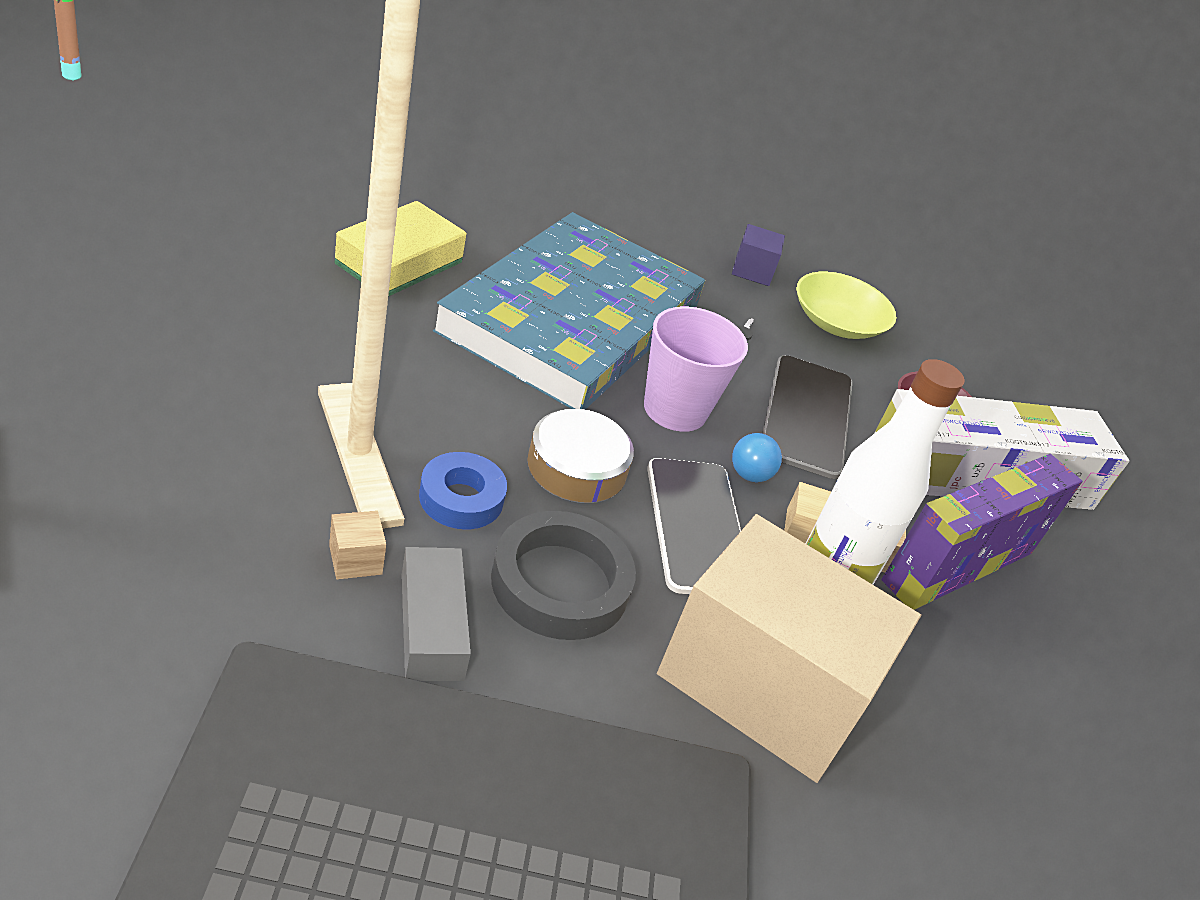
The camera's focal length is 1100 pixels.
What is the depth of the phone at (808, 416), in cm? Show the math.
Real size ≈ 7.9 cm
Endpoints: (767, 408), (847, 424)
Apparent size = √((847 - 767)² + (424 - 408)²) = 82 px
Distance from the camera = focal length · real size / apparent size = 1100 · 7.9 / 82 = 106.0 cm
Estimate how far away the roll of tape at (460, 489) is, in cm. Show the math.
Real size ≈ 6.5 cm
Endpoints: (421, 482), (504, 498)
Apparent size = √((504 - 421)² + (498 - 482)²) = 85 px
Distance from the camera = focal length · real size / apparent size = 1100 · 6.5 / 85 = 84.1 cm
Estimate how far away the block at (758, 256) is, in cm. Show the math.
Real size ≈ 5.7 cm
Endpoints: (750, 280), (767, 230)
Apparent size = √((767 - 750)² + (280 - 230)²) = 53 px
Distance from the camera = focal length · real size / apparent size = 1100 · 5.7 / 53 = 118.3 cm
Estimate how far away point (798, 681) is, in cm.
71.0
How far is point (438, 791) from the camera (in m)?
0.670
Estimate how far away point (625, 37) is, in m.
1.651
